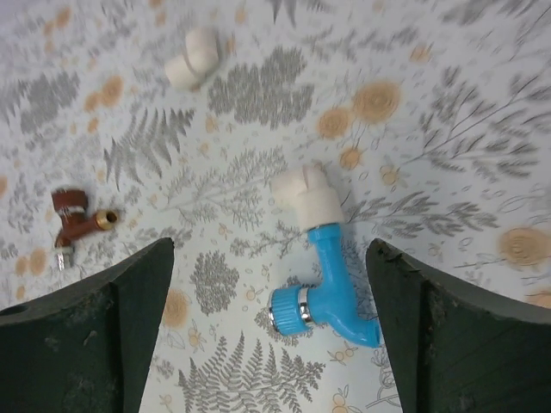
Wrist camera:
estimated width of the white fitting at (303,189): 5 centimeters
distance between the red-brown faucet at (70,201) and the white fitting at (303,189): 32 centimeters
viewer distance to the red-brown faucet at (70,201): 42 centimeters
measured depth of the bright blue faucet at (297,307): 26 centimeters
